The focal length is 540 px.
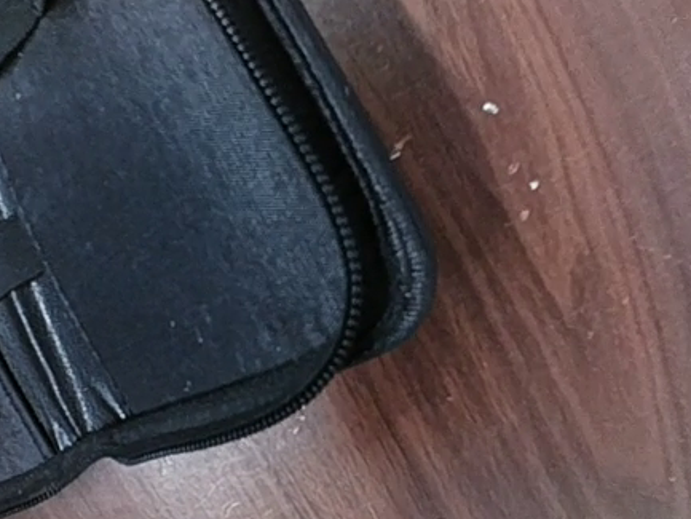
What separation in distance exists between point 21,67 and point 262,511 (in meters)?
0.133

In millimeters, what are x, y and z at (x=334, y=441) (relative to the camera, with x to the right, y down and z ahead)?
(-3, 47, 135)

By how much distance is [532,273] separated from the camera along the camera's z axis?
0.426ft

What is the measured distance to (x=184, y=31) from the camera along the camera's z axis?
0.310 ft

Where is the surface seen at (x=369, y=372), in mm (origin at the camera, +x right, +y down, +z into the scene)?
(6, 28, 133)

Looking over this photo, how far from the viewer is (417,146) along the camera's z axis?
0.128 meters

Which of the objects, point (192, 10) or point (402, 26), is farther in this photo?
point (402, 26)

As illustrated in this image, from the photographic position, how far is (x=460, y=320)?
131mm

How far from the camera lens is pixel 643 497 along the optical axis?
13.4cm

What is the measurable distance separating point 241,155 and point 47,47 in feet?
0.202

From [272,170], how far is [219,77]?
20 millimetres

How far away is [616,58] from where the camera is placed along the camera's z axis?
124mm

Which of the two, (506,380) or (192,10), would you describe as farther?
(506,380)

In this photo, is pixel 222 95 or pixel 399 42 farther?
pixel 399 42

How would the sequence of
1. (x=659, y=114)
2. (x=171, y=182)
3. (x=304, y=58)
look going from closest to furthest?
(x=304, y=58), (x=171, y=182), (x=659, y=114)

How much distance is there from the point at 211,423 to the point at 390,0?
0.107m

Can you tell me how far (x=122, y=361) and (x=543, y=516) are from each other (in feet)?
0.397

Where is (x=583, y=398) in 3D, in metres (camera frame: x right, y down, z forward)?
(0.063, 0.037, 0.132)

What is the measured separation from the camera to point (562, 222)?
12.8 centimetres

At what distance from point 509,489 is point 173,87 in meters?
0.129

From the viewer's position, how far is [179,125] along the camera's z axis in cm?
10.0

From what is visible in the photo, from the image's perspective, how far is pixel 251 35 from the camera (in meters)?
0.083

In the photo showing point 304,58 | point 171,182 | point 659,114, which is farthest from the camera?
point 659,114
